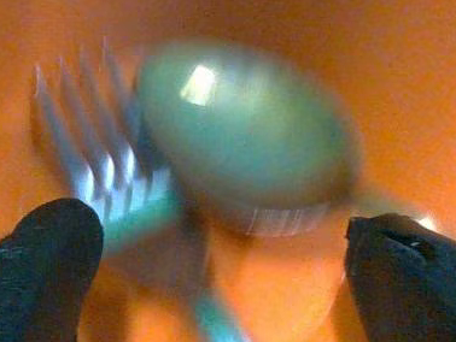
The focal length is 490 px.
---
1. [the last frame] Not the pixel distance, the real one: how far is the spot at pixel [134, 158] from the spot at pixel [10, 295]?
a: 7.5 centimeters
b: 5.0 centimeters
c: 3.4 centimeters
a: 7.5 centimeters
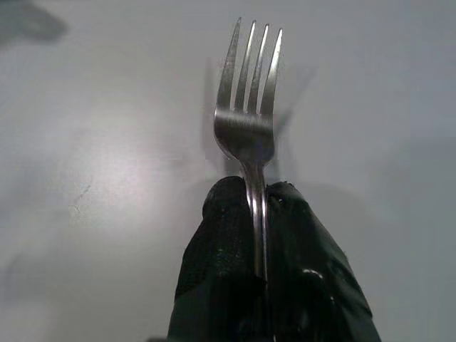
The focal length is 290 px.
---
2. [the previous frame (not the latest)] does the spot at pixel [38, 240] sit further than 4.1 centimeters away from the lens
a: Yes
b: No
a: Yes
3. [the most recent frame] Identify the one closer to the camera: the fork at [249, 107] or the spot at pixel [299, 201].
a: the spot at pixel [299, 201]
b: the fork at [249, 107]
a: the spot at pixel [299, 201]
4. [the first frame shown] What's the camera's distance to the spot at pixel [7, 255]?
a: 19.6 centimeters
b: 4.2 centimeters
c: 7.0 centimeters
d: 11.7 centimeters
c: 7.0 centimeters
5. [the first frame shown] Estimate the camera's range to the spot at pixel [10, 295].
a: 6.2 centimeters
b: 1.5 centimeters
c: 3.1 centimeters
a: 6.2 centimeters
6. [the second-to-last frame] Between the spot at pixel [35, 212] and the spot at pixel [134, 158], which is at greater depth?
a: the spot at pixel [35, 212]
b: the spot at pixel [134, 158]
b: the spot at pixel [134, 158]
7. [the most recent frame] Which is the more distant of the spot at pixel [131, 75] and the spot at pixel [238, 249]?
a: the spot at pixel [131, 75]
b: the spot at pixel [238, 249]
a: the spot at pixel [131, 75]
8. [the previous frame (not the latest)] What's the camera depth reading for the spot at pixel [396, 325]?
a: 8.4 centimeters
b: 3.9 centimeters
a: 8.4 centimeters
